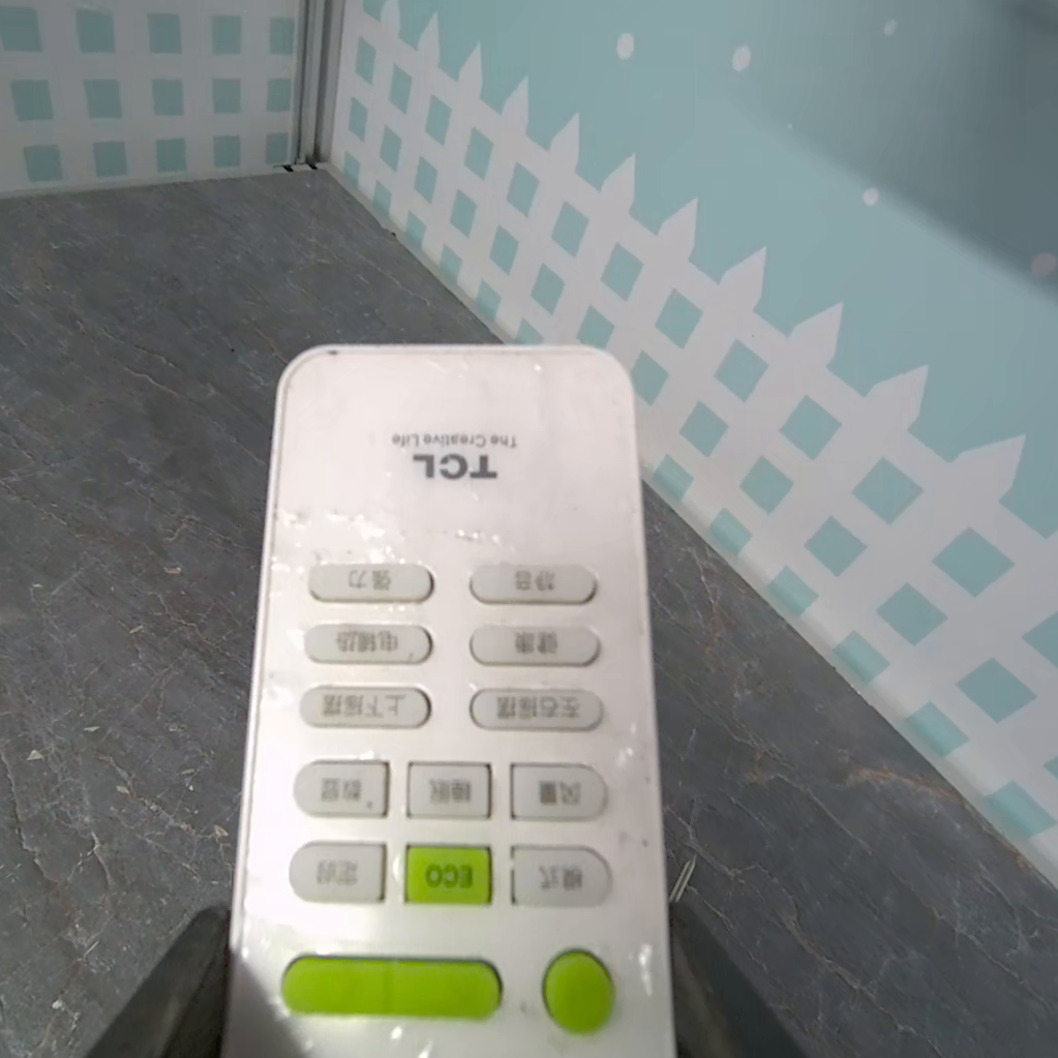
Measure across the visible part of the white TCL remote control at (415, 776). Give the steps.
True size ≈ 5.4 cm
Opposite edges: (244, 776), (658, 776)
Size in the image = 658 - 244 = 414 px
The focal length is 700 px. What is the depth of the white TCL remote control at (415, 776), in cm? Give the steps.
Depth = focal length · true size / size in the image = 700 · 5.4 / 414 = 9.1 cm
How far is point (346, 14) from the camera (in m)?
0.685
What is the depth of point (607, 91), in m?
0.501
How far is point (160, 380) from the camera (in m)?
0.477
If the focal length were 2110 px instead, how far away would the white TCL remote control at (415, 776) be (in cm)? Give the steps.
Depth = focal length · true size / size in the image = 2110 · 5.4 / 414 = 27.5 cm
